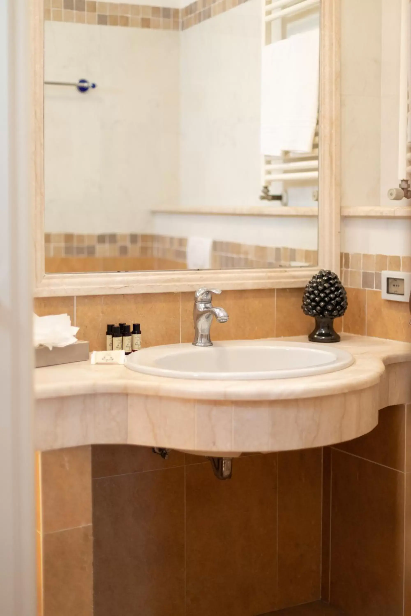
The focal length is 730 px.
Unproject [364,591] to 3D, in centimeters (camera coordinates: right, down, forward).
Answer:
(42, 75, 192)

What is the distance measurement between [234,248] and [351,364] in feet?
1.48

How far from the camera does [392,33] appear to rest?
6.18ft

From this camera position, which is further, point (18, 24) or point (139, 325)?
point (139, 325)

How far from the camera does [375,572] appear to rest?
6.17ft

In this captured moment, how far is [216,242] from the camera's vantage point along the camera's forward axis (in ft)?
5.90

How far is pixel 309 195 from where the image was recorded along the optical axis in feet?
6.37

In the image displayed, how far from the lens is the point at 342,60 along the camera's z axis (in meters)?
1.93

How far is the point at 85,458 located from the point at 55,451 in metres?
0.06

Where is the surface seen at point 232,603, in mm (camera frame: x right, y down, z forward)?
(73, 798, 1956)

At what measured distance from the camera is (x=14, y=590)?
61 cm

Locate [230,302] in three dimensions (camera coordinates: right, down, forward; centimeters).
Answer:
(6, -1, 185)

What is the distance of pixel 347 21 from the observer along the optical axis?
6.30ft

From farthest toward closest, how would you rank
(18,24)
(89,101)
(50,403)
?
(89,101), (50,403), (18,24)

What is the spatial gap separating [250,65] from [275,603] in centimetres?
145

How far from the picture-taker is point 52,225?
1592mm

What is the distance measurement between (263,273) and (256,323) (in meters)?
0.13

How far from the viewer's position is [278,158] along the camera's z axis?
1885 mm

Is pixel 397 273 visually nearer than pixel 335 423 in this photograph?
No

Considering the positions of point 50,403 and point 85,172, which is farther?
point 85,172

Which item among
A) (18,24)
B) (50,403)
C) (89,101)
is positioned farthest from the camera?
(89,101)

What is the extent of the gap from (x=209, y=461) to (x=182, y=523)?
17 cm

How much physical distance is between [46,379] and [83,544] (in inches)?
12.6
